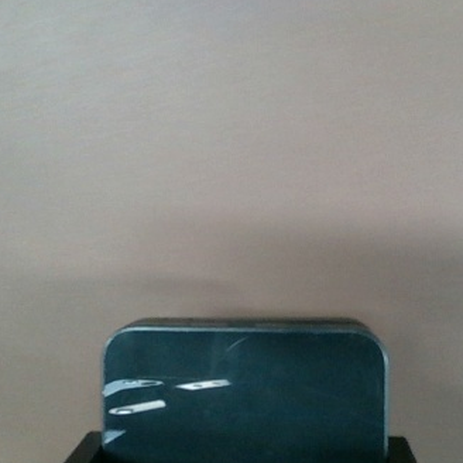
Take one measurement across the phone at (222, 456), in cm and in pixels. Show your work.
Real size ≈ 7.1 cm
Endpoints: (106, 456), (386, 456)
Apparent size = 386 - 106 = 280 px
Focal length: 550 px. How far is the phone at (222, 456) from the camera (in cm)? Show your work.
Distance = focal length · real size / apparent size = 550 · 7.1 / 280 = 13.9 cm
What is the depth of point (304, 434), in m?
0.137
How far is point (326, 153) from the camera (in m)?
0.199
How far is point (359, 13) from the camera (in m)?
0.191
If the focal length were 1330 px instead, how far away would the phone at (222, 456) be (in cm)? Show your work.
Distance = focal length · real size / apparent size = 1330 · 7.1 / 280 = 33.7 cm
